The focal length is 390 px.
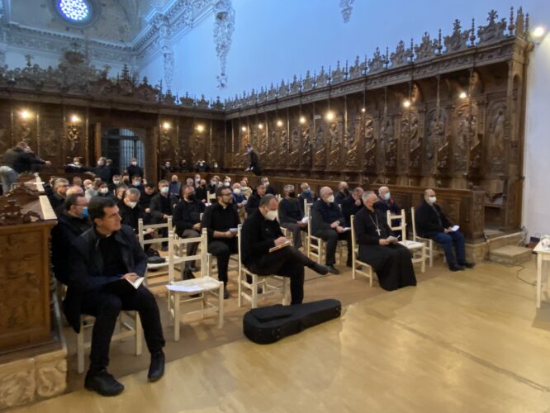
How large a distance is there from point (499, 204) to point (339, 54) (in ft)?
22.3

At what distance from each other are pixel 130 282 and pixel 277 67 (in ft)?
42.3

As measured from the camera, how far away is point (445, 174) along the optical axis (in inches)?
327

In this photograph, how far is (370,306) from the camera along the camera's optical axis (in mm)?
4212

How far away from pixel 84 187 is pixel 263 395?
597 centimetres

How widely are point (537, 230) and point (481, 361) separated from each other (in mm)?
5179

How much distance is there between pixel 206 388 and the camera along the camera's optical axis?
110 inches

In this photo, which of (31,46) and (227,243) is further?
(31,46)

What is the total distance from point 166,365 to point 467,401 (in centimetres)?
214

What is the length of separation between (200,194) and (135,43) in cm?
2657

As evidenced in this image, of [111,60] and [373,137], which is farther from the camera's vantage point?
[111,60]

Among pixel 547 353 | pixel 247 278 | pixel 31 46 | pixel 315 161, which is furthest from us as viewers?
pixel 31 46

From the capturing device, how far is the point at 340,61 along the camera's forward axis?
1163 centimetres

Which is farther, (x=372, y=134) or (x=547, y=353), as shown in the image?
(x=372, y=134)

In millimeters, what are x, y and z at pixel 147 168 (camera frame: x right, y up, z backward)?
(-4615, 1428, -14839)

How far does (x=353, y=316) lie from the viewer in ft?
12.9

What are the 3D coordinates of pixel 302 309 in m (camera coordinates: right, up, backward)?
(0.28, -0.95, -3.73)

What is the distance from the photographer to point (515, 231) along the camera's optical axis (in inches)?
278

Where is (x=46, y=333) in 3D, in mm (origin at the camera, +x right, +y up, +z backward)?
(-1436, -796, -2699)

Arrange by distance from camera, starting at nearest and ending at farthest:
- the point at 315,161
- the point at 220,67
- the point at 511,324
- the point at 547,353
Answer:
the point at 547,353, the point at 511,324, the point at 315,161, the point at 220,67

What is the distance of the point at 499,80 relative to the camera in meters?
7.24

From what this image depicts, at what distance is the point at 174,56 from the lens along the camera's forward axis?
23.8 metres

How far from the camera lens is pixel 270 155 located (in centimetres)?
1398
